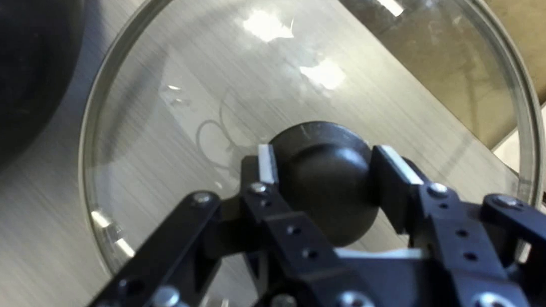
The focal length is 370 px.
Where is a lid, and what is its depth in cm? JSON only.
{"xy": [342, 35], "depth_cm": 21.3}
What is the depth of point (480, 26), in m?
0.187
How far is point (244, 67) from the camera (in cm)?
21.5
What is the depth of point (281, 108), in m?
0.215
